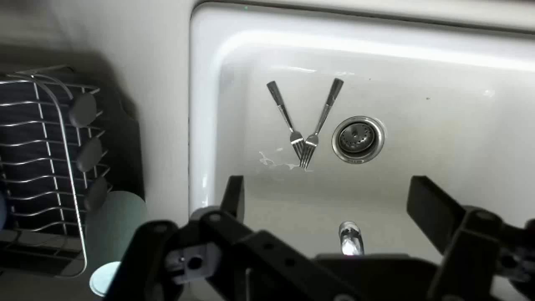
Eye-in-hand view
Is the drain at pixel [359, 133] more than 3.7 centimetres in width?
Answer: yes
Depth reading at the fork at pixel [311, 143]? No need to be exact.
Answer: 60 centimetres
